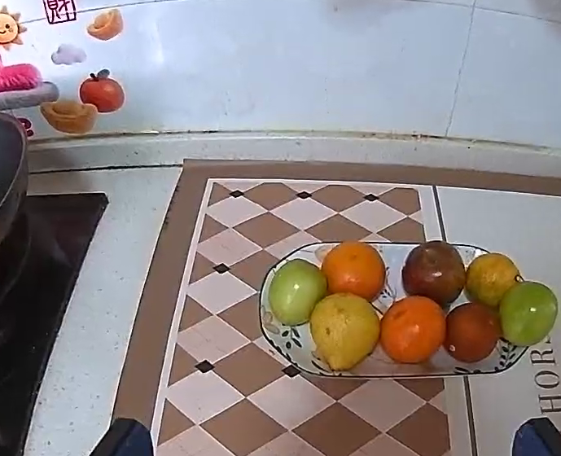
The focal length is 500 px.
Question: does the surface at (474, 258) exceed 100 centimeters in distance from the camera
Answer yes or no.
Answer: No

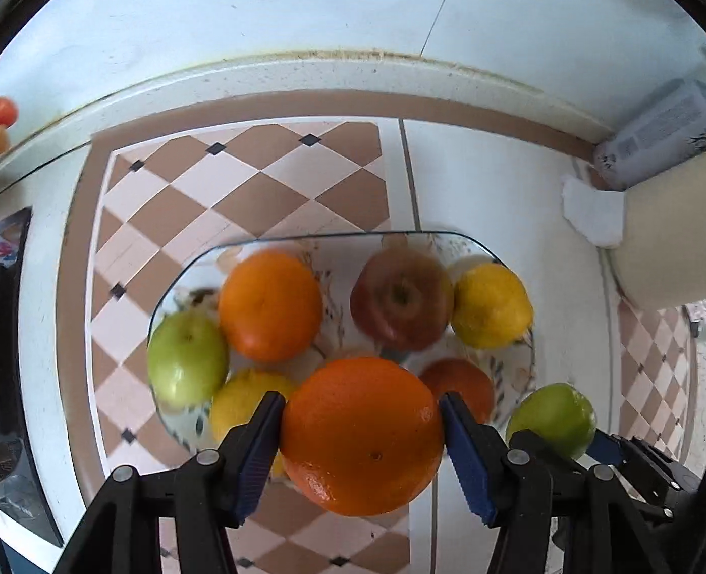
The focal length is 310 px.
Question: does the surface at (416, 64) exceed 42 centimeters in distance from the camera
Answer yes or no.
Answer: No

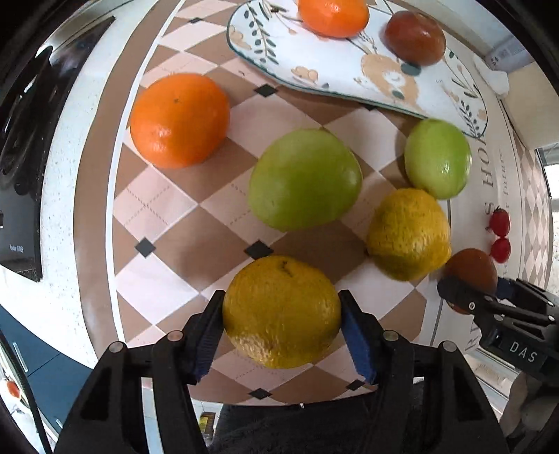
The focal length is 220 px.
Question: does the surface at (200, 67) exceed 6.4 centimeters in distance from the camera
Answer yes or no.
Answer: Yes

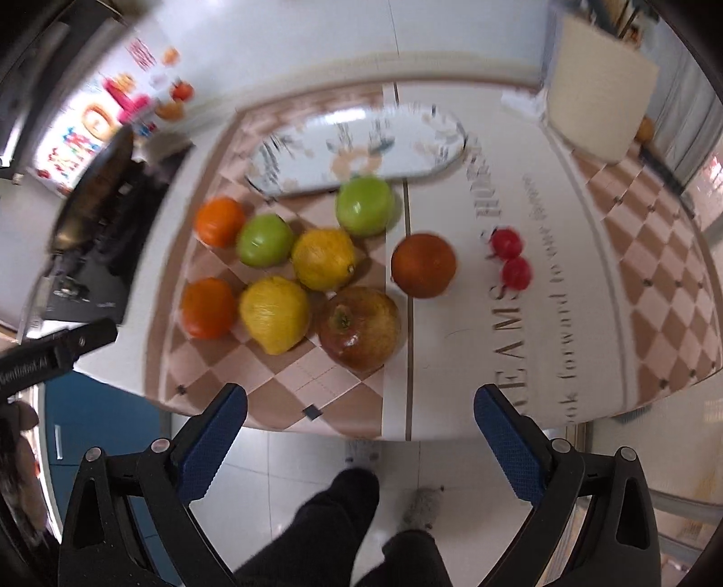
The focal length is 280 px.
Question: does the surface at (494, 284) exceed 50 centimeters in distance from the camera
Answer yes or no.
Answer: No

